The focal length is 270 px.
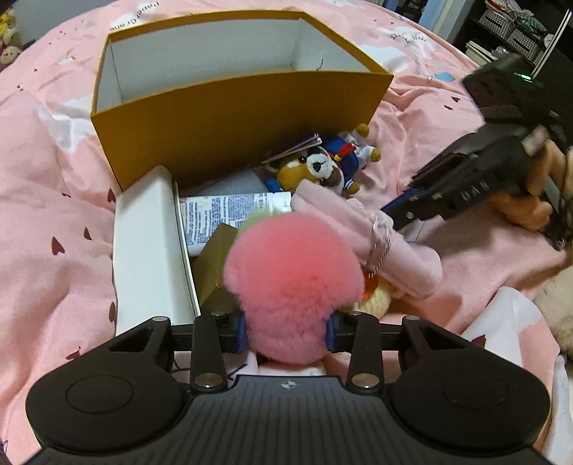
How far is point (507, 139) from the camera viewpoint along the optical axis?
0.451 ft

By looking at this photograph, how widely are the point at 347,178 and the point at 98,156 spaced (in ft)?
0.911

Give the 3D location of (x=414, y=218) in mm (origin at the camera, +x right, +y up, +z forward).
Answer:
(94, 16, 182)

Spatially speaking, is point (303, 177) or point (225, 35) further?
point (225, 35)

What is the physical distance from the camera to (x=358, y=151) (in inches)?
10.83

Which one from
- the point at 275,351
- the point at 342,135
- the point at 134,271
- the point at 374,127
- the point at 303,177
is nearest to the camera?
the point at 275,351

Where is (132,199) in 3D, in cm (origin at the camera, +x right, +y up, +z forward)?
(-13.8, 3.5, 20.9)

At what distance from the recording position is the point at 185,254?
18.8 centimetres

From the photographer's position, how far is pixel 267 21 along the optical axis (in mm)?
305

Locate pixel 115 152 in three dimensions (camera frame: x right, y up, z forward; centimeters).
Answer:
(-14.4, 7.3, 18.3)

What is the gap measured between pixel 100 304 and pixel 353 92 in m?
0.291

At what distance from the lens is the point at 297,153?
0.252 metres

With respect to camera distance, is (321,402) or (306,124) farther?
(306,124)

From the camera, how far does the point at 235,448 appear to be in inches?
1.58

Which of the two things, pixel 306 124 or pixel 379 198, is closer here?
pixel 306 124

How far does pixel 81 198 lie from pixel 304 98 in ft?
0.782

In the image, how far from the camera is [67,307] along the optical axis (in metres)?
0.128

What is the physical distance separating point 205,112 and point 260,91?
0.159 ft

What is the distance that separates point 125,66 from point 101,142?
0.212 metres

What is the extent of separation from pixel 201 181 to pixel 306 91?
135mm

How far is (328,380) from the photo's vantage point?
61mm

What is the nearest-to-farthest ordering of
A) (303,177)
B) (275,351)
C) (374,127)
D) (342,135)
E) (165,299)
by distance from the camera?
(275,351)
(165,299)
(303,177)
(342,135)
(374,127)

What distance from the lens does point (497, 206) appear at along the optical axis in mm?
186
